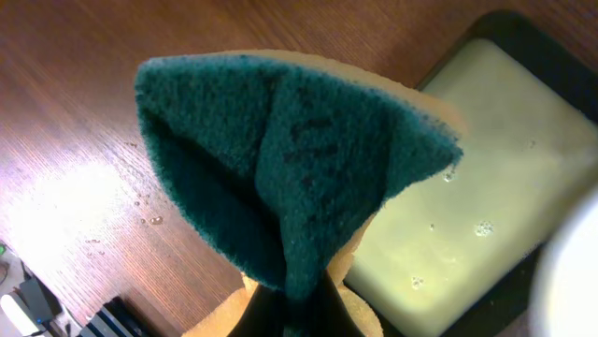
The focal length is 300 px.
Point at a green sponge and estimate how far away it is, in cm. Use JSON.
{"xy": [285, 146], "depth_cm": 7.0}
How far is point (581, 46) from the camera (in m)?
0.27
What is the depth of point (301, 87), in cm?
6.6
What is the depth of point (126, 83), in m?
0.33
